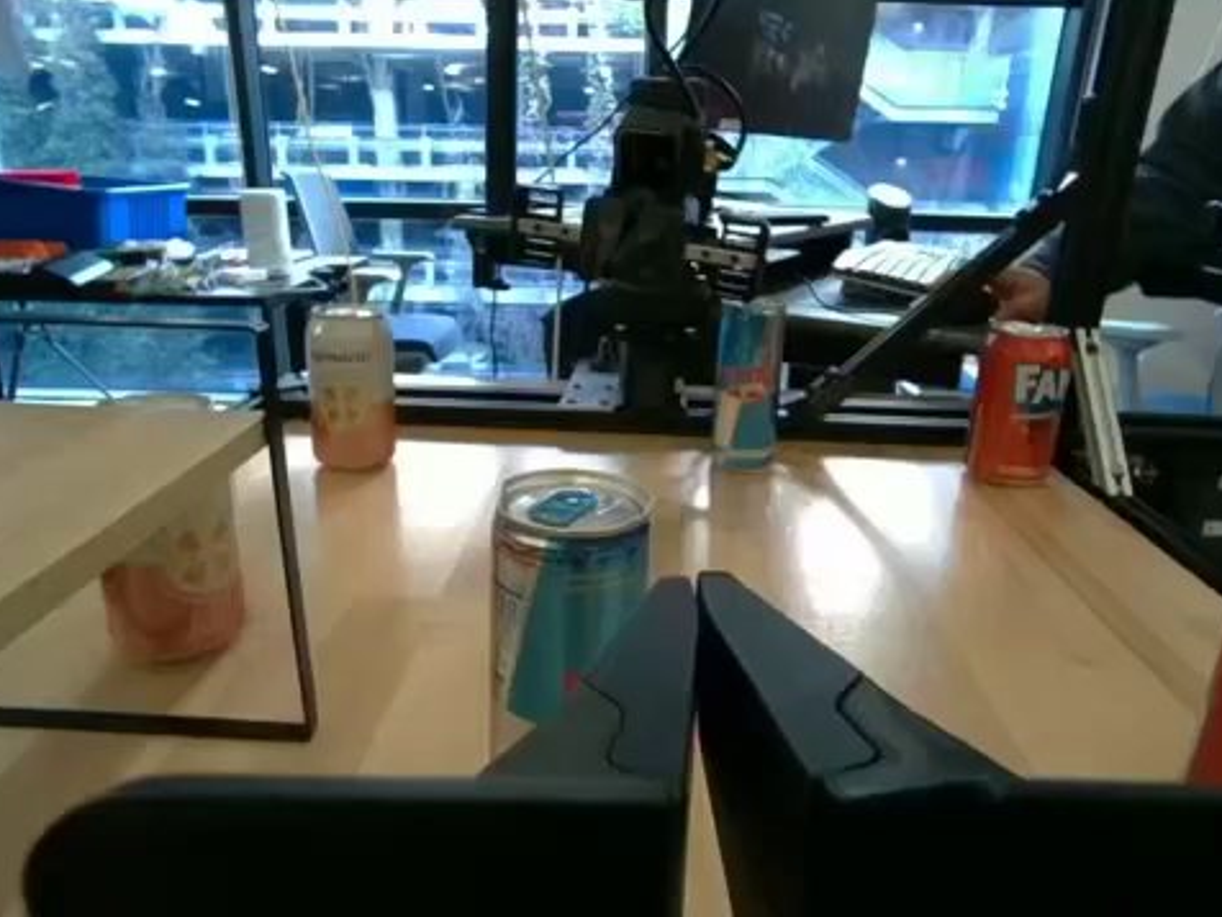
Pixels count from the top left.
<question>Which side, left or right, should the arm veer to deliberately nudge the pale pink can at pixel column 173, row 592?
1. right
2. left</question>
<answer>2.</answer>
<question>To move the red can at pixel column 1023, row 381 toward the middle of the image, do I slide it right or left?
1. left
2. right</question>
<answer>1.</answer>
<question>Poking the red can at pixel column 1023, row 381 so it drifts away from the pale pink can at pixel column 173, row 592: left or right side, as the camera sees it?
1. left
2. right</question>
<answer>1.</answer>
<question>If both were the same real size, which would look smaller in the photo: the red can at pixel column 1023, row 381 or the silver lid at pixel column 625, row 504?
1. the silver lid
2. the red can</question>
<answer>2.</answer>
